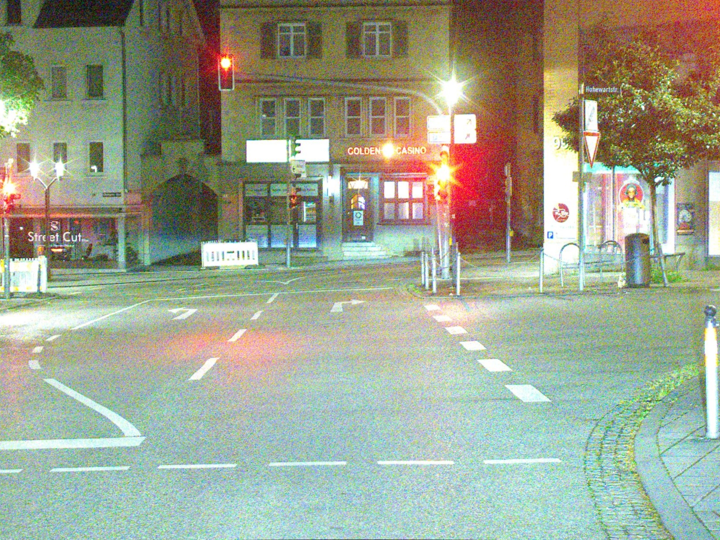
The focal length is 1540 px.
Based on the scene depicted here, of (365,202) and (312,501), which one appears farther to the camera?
(365,202)

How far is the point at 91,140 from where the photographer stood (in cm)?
6243

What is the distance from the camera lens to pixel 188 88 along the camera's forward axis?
6831 cm

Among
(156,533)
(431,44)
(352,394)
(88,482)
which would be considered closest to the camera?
(156,533)

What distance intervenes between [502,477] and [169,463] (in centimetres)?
228

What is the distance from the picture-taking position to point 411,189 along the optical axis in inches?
2542

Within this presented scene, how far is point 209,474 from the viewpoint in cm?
997

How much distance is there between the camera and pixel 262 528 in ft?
26.6

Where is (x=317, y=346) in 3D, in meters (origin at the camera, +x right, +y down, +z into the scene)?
(-0.58, 1.04, 21.12)

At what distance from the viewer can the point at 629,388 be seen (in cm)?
1448

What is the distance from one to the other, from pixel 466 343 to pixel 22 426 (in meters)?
9.54

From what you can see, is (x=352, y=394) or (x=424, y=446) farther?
(x=352, y=394)

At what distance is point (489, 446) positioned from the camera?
11002 mm

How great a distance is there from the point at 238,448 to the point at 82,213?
52841 millimetres

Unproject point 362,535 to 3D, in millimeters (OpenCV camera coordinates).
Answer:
(14, 1328, 7781)

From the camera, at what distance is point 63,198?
6269 cm

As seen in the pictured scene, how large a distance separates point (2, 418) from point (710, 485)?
21.6 ft

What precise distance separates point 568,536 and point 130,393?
8.21 meters

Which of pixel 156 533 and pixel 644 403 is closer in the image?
pixel 156 533

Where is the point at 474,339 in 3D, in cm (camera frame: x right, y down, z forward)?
(161, 97, 2167)

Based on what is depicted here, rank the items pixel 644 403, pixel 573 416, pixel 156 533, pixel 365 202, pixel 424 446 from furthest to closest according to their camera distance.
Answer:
1. pixel 365 202
2. pixel 644 403
3. pixel 573 416
4. pixel 424 446
5. pixel 156 533

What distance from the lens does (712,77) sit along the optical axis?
32336mm

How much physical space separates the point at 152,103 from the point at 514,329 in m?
43.1
